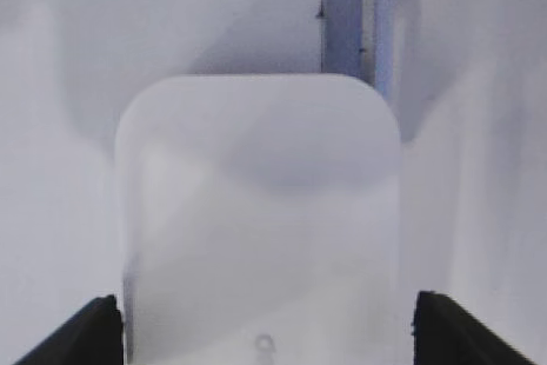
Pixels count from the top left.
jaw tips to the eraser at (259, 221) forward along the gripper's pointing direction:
17 millimeters
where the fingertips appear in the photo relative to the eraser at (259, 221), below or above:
below
